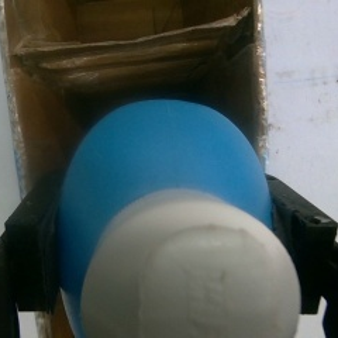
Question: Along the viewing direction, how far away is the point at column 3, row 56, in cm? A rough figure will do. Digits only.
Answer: 12

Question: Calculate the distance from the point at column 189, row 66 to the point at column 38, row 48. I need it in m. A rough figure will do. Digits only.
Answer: 0.09

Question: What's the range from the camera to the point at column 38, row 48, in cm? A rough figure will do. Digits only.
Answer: 13

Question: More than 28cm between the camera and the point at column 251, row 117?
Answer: no

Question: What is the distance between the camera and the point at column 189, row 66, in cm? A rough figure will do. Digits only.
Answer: 18

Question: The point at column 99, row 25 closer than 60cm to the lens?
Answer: yes

